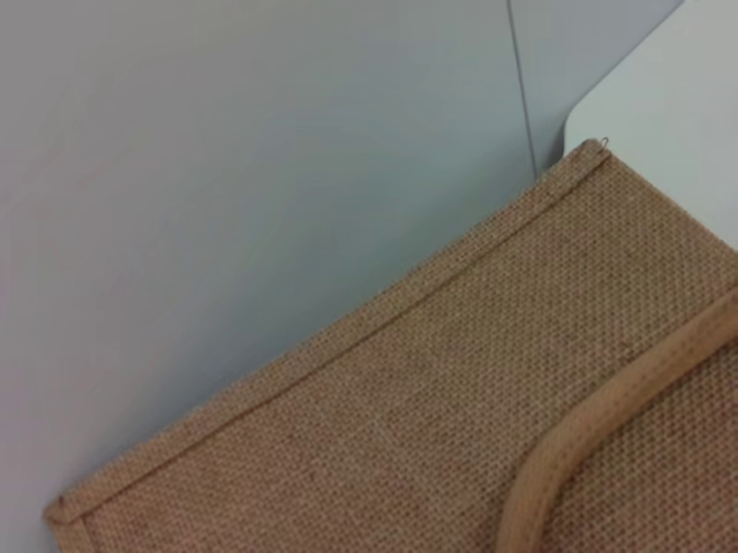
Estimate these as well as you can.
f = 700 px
1. Which one is less deep in the scene, the point at 633,115 or the point at 293,210? Use a full sentence.
Between the point at 633,115 and the point at 293,210, the one that comes first in depth is the point at 293,210.
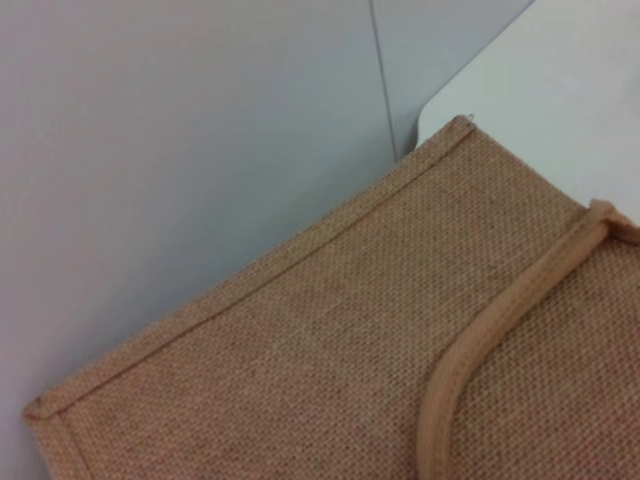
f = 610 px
2. Which one is less deep in the scene, the point at 429,403 or the point at 123,382? Use a full sentence.
Between the point at 429,403 and the point at 123,382, the one that comes first in depth is the point at 429,403.
